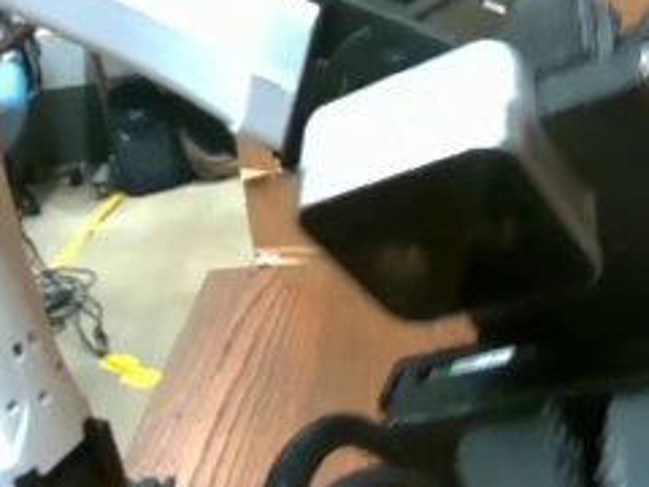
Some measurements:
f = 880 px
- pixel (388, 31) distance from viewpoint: 23.5 cm
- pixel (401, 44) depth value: 23.5 cm
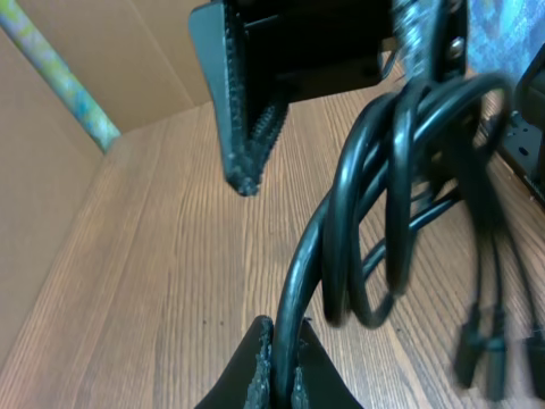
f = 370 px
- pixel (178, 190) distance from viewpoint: 69.4 cm
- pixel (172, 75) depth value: 86.3 cm
